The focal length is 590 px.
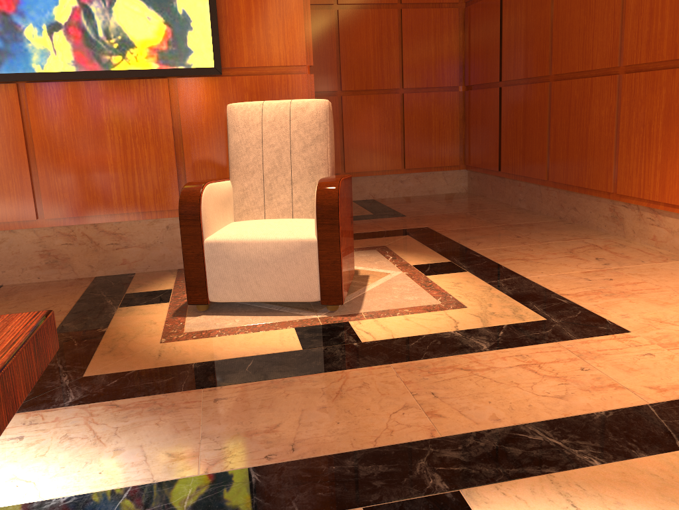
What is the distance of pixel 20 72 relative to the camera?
10.2 feet

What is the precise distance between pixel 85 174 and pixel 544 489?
2.90 m

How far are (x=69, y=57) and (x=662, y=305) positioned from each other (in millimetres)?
3179

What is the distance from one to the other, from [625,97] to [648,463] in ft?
9.16

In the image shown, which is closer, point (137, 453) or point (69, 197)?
point (137, 453)

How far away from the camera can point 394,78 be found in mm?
5806

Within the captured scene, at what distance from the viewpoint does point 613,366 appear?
2.01 m

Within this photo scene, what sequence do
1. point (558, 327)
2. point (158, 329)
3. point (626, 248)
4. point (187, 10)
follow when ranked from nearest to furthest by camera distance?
point (558, 327) < point (158, 329) < point (187, 10) < point (626, 248)

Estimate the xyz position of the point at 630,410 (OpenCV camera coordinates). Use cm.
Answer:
(85, 52, 172)

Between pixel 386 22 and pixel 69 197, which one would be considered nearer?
pixel 69 197

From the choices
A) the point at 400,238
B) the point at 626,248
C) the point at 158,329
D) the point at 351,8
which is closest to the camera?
the point at 158,329

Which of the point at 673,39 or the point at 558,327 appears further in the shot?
the point at 673,39

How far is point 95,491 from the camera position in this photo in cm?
146

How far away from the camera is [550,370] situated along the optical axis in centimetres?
200

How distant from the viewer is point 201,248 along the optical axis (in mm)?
2675

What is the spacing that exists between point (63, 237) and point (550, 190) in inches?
139

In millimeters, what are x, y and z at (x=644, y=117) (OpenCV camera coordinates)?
(1822, -677, 3505)

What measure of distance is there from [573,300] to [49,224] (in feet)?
9.32

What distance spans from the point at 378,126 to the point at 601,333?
12.8 ft

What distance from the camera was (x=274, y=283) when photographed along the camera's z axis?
266cm

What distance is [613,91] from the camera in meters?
3.77

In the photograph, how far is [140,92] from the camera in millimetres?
3318

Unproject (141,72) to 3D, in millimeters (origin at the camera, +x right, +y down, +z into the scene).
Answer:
(-1090, -873, 3235)
